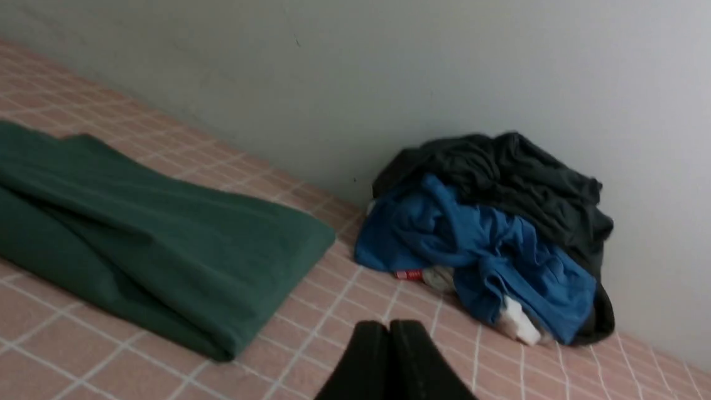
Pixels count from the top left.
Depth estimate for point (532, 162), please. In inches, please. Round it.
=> about 26 in
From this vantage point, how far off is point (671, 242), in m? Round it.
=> about 0.71 m
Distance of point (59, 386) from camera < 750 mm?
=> yes
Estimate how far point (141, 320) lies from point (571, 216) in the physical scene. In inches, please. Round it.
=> about 19 in
